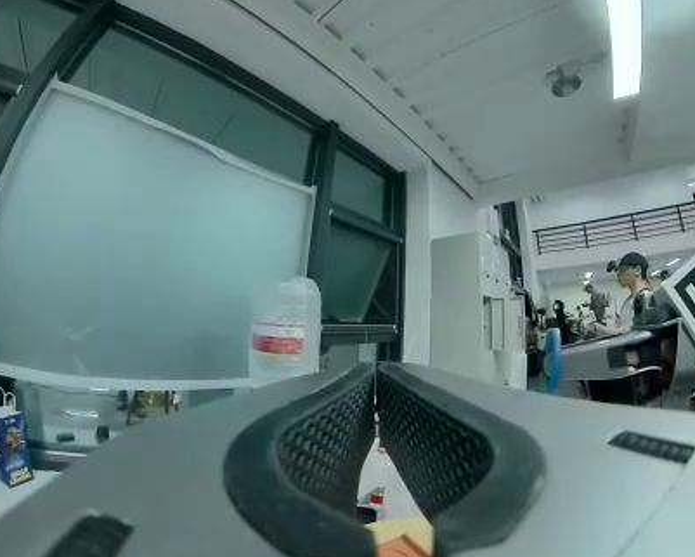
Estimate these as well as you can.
Along the camera's viewing axis, the spot at (238,23) is 95 cm out.
Depth-wise, of the spot at (503,193) and the spot at (550,249), the nearer is the spot at (503,193).
Measured from the camera, the spot at (524,271) sits behind the spot at (243,144) by 533 cm.
The 3D distance between the spot at (328,66) and the spot at (550,249) comes to 853 cm.
Along the camera's viewing axis, the spot at (591,240) is 593 cm out.
The spot at (328,66) sits 132 cm from the camera.
